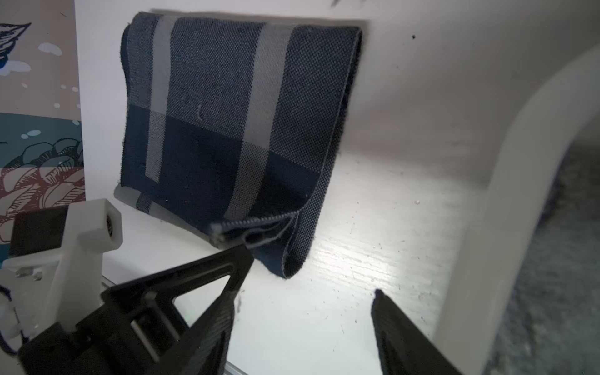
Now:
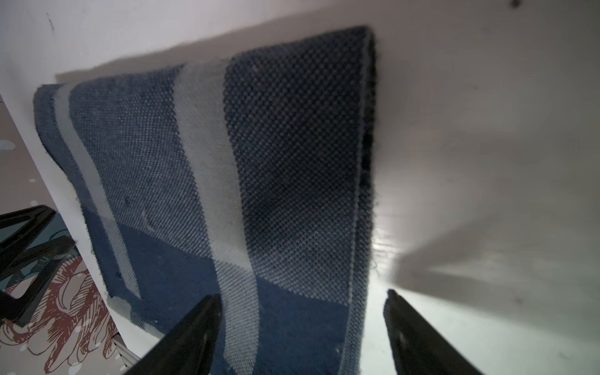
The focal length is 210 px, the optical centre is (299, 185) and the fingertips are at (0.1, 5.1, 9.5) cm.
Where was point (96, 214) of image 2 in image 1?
[147, 109]
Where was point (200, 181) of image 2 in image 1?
[255, 85]
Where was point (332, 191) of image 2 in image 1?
[328, 103]
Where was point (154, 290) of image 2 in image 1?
[175, 173]
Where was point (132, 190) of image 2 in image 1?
[195, 91]
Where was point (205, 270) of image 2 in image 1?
[233, 149]
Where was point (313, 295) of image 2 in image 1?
[302, 163]
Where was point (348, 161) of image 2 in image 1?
[339, 86]
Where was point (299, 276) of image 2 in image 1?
[297, 150]
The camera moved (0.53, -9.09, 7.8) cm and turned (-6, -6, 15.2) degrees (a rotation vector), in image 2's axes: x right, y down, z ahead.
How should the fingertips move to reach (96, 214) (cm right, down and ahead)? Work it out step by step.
Match in image 1: (147, 109)
Lens distortion: small, but non-square pixels can throw off triangulation
Depth ≈ 19.6 cm
Right of the camera ≈ -19.1 cm
Down from the camera ≈ 2.5 cm
Offset = (right, down, depth) - fingertips = (-19.1, 2.5, 19.6) - (0.1, 5.1, 9.5) = (-19.2, -2.6, 10.1) cm
If I closed now, would that point be between the fingertips? no
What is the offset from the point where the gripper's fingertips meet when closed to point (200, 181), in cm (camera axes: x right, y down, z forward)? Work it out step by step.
Match in image 1: (255, 85)
Lens distortion: small, but non-square pixels can throw off triangulation
Depth ≈ 11.2 cm
Right of the camera = (x - centre x) × depth / focal length = (200 - 299) × 11.2 / 210 = -5.3 cm
Down from the camera = (y - centre y) × depth / focal length = (181 - 185) × 11.2 / 210 = -0.2 cm
Offset = (right, down, depth) - fingertips = (-5.3, -0.2, 11.2) - (0.1, 5.1, 9.5) = (-5.4, -5.3, 1.7) cm
If I closed now, would that point be between the fingertips? no
